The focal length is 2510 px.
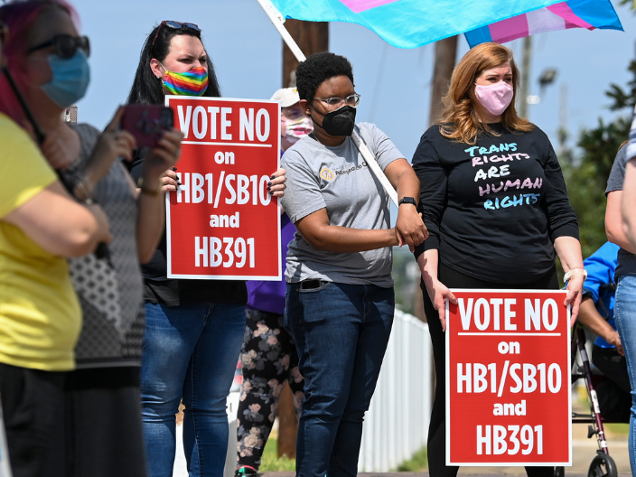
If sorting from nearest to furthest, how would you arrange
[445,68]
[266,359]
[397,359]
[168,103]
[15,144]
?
[15,144] < [168,103] < [266,359] < [397,359] < [445,68]

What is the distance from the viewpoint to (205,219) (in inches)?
467

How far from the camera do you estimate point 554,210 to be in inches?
484

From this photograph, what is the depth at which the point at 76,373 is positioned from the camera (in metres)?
7.00

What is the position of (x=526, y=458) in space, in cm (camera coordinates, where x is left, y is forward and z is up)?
(-101, 1218, -107)

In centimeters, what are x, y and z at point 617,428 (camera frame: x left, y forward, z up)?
(-501, 4200, -318)

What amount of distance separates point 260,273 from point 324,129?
76cm

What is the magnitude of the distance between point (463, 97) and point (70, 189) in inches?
223

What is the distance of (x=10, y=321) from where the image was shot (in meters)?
6.58

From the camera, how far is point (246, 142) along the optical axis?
1193 centimetres

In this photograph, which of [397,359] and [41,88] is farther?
[397,359]

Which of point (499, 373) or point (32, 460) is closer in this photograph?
point (32, 460)

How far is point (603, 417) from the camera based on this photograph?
1674 centimetres

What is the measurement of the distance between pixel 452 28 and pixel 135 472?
5.00 meters

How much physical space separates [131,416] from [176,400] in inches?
182

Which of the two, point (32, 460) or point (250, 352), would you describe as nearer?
point (32, 460)

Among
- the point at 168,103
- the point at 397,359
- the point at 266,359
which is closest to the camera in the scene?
the point at 168,103

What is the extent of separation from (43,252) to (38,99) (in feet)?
2.23

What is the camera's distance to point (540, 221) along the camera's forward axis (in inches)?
478

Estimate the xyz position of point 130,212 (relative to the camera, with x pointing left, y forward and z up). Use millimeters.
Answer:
(560, 7511, 77)

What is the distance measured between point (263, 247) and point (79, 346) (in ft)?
16.2

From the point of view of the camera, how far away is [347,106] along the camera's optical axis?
12.0 m

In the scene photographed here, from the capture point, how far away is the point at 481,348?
12.1 metres
